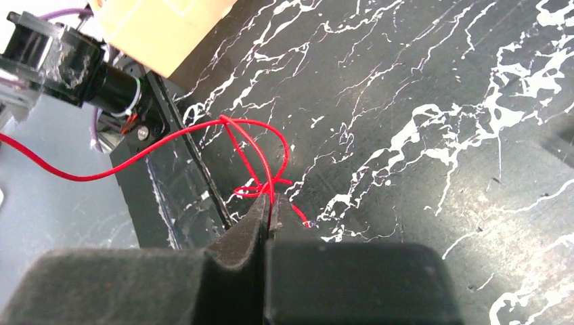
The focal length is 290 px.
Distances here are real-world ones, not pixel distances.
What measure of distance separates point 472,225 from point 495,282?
3.9 centimetres

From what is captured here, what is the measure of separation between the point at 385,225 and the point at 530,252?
9.3 cm

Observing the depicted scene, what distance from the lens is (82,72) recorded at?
1.091 ft

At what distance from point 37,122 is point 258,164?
1.809ft

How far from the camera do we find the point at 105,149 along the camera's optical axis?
446mm

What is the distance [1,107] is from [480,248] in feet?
3.17

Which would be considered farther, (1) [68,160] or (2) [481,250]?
(1) [68,160]

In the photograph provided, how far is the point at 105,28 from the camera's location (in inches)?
13.98

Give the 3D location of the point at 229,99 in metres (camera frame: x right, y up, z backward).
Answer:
(-0.069, 0.078, -0.350)

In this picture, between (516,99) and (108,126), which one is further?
(108,126)

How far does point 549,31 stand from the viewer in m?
0.22

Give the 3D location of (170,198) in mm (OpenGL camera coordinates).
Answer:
(-142, -40, -357)

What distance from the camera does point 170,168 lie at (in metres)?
0.37

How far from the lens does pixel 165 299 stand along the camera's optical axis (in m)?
0.03

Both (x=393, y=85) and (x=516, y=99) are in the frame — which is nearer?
(x=516, y=99)

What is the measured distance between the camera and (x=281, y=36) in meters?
0.34

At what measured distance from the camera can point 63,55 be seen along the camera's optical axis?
0.32 metres
